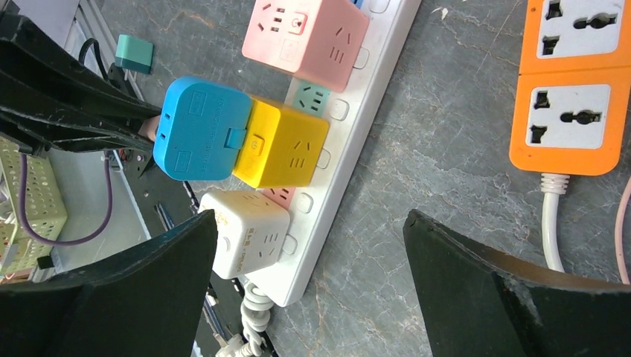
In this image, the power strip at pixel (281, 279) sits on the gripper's left.
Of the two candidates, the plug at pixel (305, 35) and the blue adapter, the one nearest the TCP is the blue adapter.
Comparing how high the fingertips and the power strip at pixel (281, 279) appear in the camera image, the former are higher.
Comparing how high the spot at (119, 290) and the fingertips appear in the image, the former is lower.
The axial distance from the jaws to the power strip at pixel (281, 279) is 3.2 cm.
